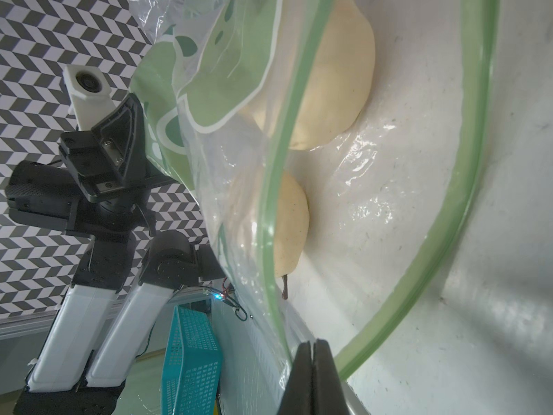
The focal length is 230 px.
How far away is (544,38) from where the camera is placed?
64mm

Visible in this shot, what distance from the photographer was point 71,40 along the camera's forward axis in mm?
498

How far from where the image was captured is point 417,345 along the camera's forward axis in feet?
0.350

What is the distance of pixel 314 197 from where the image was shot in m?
0.182

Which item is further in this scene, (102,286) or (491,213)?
(102,286)

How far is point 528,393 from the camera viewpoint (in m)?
0.071

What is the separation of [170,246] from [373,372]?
316 millimetres

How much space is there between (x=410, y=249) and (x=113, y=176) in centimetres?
29.1

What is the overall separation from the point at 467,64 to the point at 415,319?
0.104 m

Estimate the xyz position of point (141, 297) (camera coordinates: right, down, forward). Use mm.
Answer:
(-193, 122, 346)

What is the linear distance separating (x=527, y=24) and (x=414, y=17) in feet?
0.143

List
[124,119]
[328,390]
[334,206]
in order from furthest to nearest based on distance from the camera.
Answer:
[124,119]
[334,206]
[328,390]

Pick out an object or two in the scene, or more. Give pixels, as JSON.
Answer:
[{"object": "pears", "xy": [288, 222]}]

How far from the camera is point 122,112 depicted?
0.781 feet

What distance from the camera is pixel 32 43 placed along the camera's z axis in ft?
1.562

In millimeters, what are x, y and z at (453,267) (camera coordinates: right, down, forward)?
(74, 24, 91)

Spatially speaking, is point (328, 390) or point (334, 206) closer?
point (328, 390)

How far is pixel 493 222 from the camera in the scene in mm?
78
